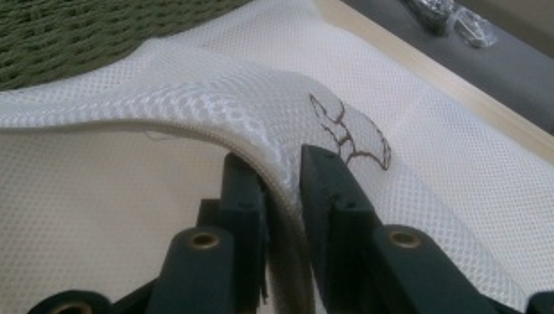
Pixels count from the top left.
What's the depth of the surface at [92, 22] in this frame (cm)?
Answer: 25.9cm
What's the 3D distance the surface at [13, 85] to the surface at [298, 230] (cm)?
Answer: 23.6cm
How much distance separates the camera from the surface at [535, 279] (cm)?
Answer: 28.5cm
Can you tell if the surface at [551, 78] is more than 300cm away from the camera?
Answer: no
